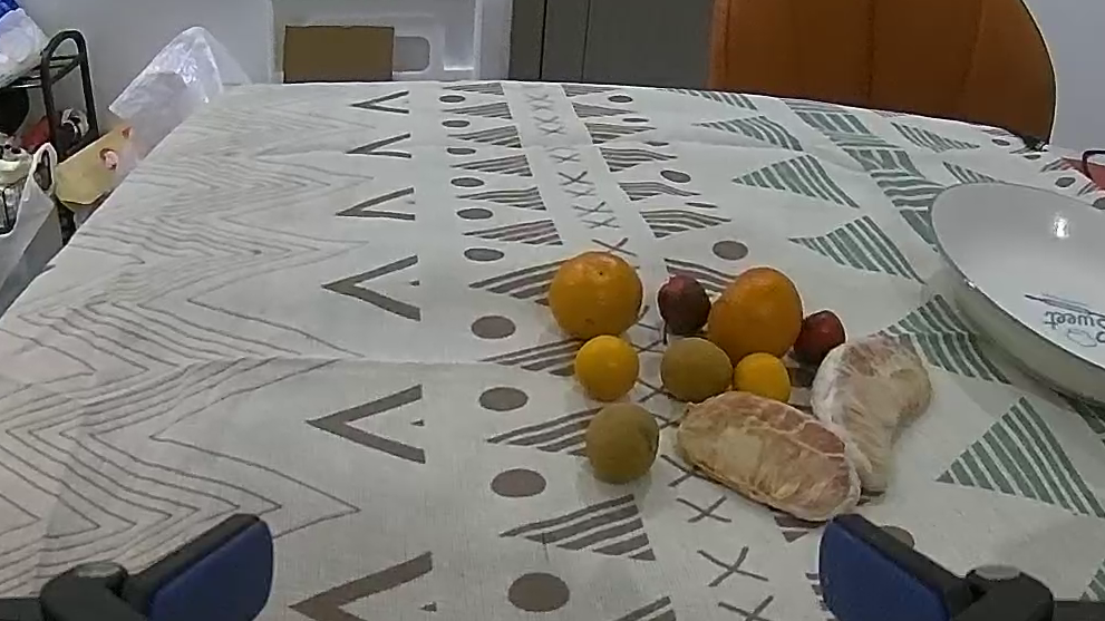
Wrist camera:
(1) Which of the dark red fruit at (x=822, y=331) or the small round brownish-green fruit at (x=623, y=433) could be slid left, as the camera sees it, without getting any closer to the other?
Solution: the small round brownish-green fruit
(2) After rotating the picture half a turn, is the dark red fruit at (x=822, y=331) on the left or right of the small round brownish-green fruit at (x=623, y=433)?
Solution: left
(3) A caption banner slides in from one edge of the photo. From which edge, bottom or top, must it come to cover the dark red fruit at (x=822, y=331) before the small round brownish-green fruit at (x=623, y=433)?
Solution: top
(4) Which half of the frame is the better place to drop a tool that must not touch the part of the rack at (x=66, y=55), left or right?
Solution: right
